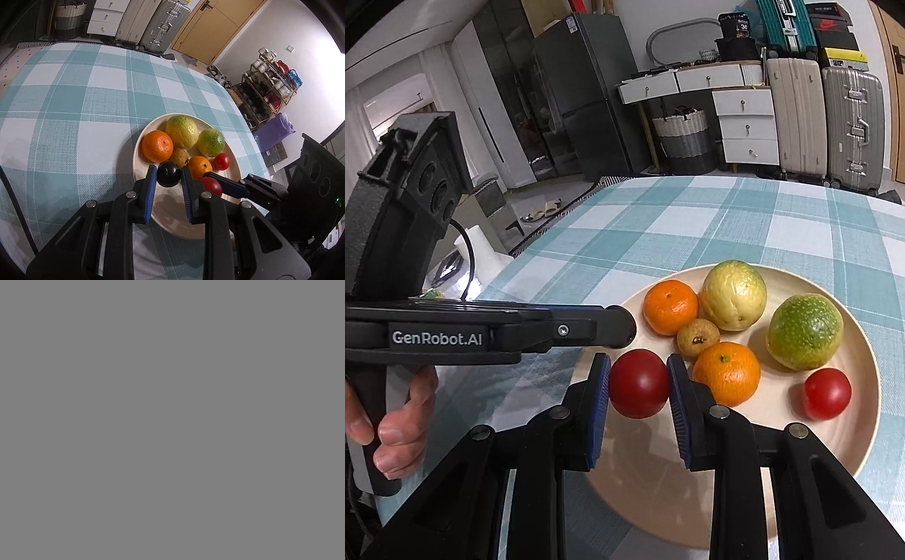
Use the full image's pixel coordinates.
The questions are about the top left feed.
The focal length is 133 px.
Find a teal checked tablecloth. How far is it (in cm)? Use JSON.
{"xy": [64, 108], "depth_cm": 16.3}
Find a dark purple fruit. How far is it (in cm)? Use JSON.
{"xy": [169, 174], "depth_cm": 12.3}
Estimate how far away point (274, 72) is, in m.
1.25
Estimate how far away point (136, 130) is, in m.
0.21
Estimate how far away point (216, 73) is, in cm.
221.5
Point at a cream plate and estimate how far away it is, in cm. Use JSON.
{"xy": [138, 148], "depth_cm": 17.1}
